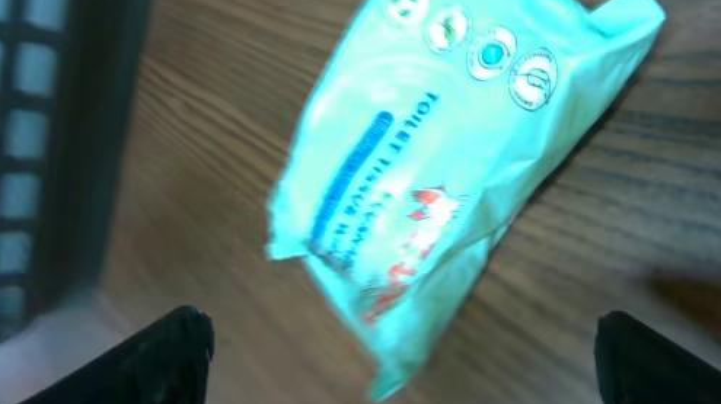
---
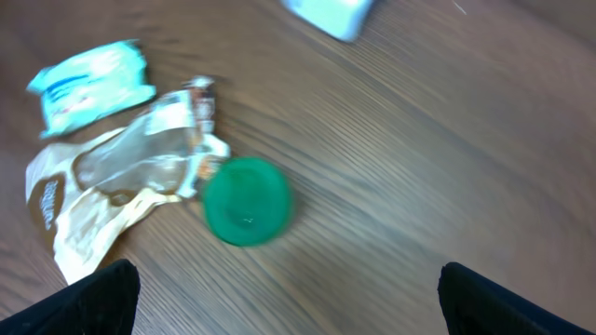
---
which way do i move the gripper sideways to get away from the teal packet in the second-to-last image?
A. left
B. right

A

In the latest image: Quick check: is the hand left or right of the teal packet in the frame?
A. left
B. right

B

